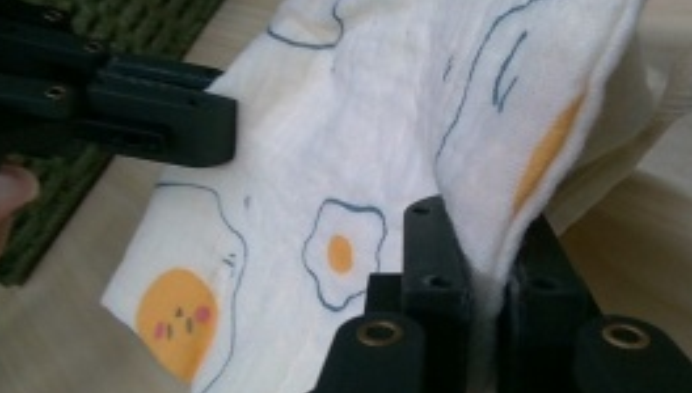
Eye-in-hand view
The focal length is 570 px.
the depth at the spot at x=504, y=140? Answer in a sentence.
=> It's about 8 cm away.
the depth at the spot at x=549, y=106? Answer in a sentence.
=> It's about 7 cm away.
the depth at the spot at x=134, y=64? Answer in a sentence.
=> It's about 19 cm away.
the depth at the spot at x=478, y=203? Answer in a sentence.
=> It's about 8 cm away.
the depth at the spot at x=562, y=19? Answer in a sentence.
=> It's about 7 cm away.
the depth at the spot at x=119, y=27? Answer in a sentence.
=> It's about 33 cm away.
